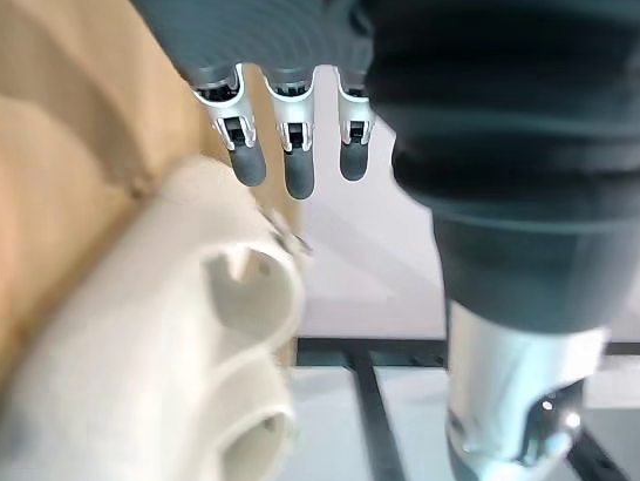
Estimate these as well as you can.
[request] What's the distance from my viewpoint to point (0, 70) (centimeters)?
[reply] 9 cm
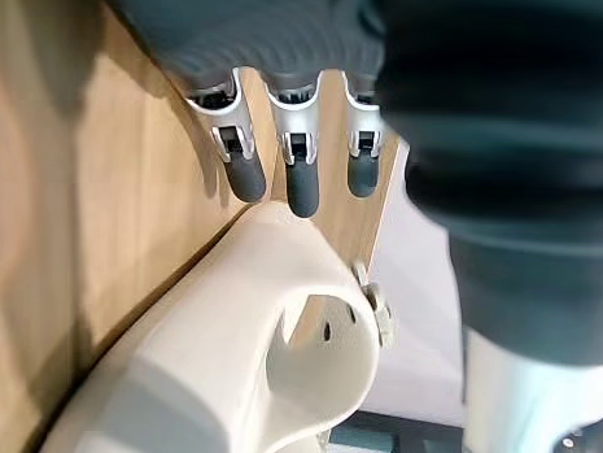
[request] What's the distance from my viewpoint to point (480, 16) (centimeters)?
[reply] 5 cm
